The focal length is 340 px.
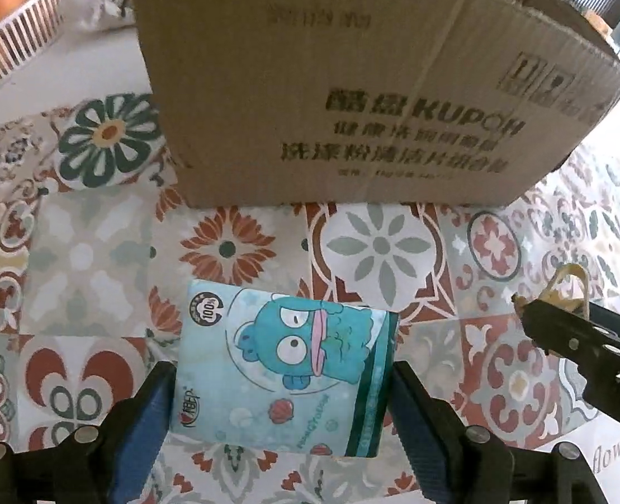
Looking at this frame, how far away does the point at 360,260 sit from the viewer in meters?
0.205

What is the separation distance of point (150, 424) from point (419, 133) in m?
0.158

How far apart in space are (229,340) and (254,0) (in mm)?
105

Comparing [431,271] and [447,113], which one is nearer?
[447,113]

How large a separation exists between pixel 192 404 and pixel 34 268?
166mm

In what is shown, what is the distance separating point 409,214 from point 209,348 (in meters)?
0.166

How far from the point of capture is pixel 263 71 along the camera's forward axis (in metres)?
0.109

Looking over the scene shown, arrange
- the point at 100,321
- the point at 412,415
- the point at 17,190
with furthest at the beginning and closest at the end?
the point at 17,190 → the point at 100,321 → the point at 412,415

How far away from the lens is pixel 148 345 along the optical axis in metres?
0.168

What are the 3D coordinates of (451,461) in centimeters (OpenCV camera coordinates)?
(3.5, 4.8, 6.5)

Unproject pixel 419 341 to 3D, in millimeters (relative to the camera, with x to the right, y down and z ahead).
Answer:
(65, 52, 192)

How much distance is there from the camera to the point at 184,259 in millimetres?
189

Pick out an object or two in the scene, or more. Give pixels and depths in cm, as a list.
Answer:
- cardboard box (341, 82): 11.8 cm

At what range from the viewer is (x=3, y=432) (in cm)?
12.8

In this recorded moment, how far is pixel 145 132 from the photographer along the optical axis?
0.220 m

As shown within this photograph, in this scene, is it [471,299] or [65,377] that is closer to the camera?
[65,377]

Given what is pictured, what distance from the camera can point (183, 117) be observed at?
124mm

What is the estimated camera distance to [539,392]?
0.190 metres
